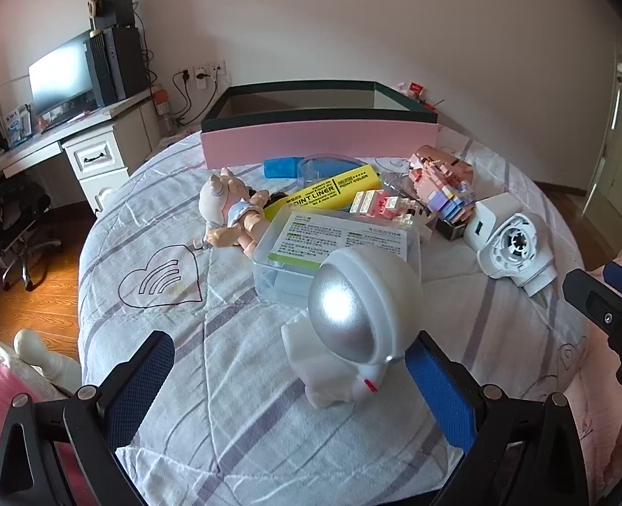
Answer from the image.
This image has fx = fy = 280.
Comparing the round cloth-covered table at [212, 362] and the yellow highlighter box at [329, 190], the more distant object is the yellow highlighter box.
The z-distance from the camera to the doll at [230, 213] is 17.8 cm.
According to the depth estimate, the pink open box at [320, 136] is 28.9 cm from the camera.
